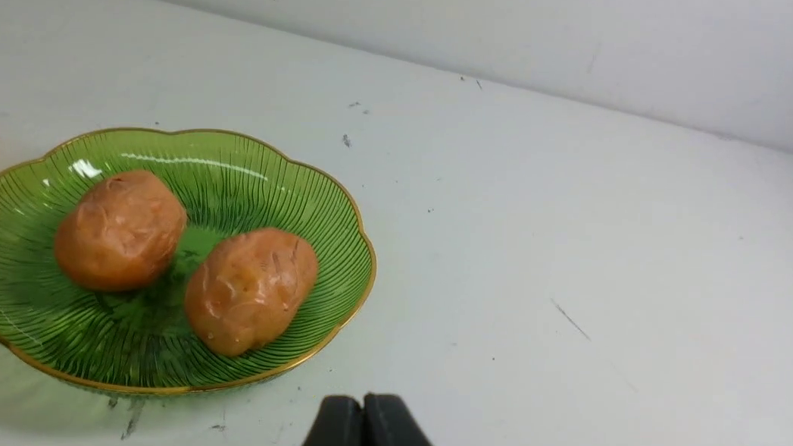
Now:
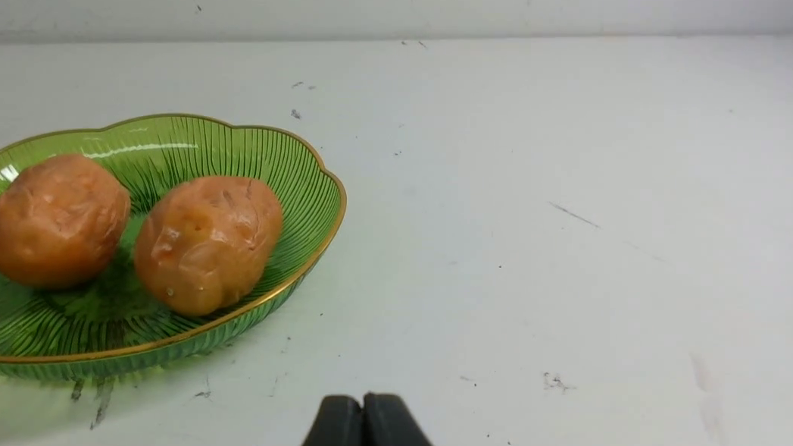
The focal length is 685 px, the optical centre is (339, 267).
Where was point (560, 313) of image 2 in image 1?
[532, 420]
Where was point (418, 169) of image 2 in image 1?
[444, 233]
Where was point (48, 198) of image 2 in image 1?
[119, 220]
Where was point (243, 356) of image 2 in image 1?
[257, 397]
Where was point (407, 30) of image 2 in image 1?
[469, 66]
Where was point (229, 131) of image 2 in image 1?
[285, 164]
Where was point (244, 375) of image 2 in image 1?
[255, 416]
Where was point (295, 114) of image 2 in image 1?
[345, 141]
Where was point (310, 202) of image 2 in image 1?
[342, 257]
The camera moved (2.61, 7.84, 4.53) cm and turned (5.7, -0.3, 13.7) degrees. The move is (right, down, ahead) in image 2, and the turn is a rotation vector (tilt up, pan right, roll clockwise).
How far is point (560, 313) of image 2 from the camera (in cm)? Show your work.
In image 1: (532, 420)
Lens distortion: small
With the camera's turn undone = (532, 420) rotated by (-5.7, 0.3, -13.7) degrees = (580, 441)
Parallax in y = 441 − 313 = 128 px
Pixels from centre = 441 − 267 = 174 px
Depth = (focal length × move down − pixels from centre × move ahead) / parallax = (685 × 7.84 − 174 × 4.53) / 128 = (5370.4 − 788.22) / 128 = 4582.18 / 128 = 35.8 cm
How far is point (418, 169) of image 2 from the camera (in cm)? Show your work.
In image 1: (444, 233)
Lens distortion: small
With the camera's turn undone = (444, 233) rotated by (-5.7, 0.3, -13.7) degrees = (445, 276)
Parallax in y = 276 − 169 = 107 px
Pixels from centre = 276 − 267 = 9 px
Depth = (focal length × move down − pixels from centre × move ahead) / parallax = (685 × 7.84 − 9 × 4.53) / 107 = (5370.4 − 40.77) / 107 = 5329.63 / 107 = 49.8 cm
